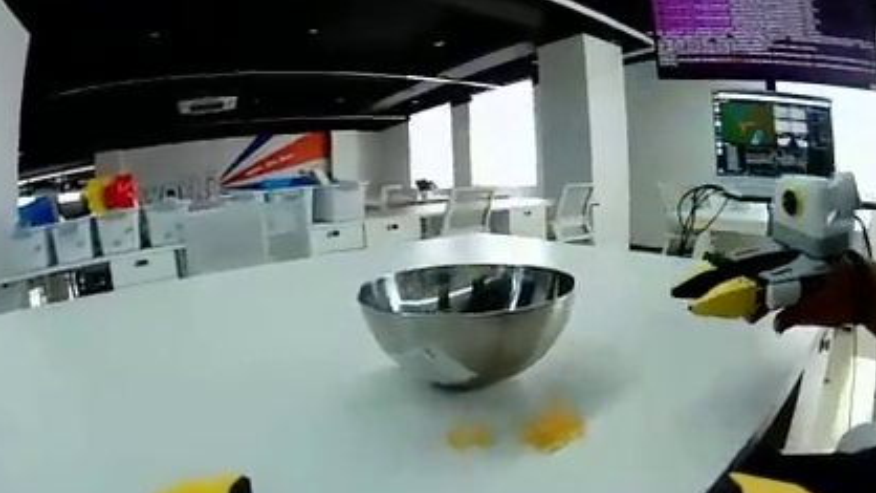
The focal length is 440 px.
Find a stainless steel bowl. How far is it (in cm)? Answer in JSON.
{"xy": [462, 326], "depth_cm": 31.6}
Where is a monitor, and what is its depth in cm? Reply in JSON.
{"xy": [770, 17], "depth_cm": 78.8}
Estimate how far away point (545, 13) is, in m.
4.006
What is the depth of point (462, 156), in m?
5.753
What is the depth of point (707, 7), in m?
0.859
